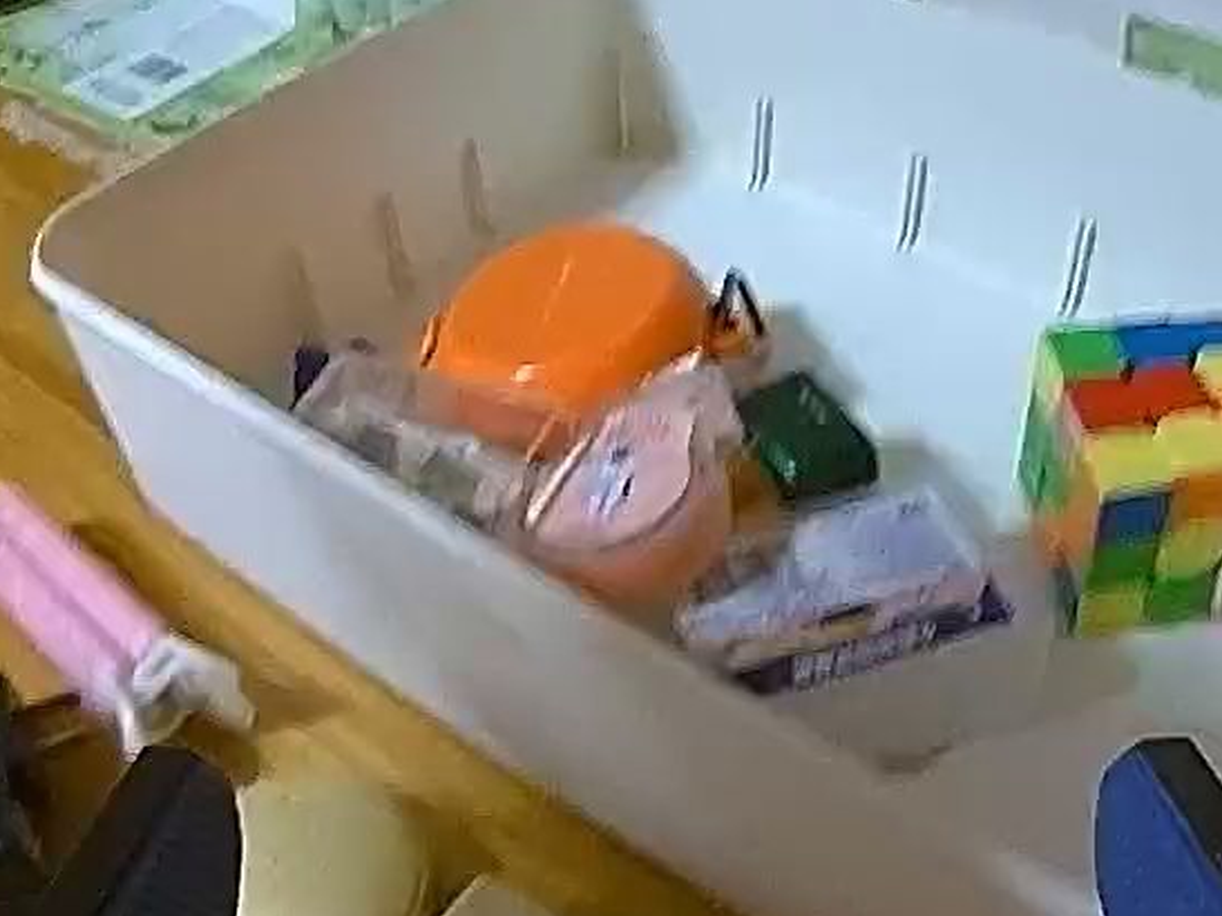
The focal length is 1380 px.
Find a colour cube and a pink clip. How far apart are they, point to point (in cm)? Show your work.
Colour cube: pixel (1156, 472), depth: about 29.2 cm
Pink clip: pixel (72, 581), depth: about 31.7 cm
Gap across the image: about 25.7 cm
Depth gap = 31.7 - 29.2 = 2.5 cm
Total distance = sqrt(gap across the image^2 + depth gap^2) = sqrt(25.7^2 + 2.5^2) = 25.8 cm
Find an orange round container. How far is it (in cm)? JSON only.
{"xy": [570, 327], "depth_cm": 35.1}
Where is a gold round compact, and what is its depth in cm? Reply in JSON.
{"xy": [316, 872], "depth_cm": 26.4}
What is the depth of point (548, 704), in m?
0.264
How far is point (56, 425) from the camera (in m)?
0.394
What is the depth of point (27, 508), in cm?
33.5
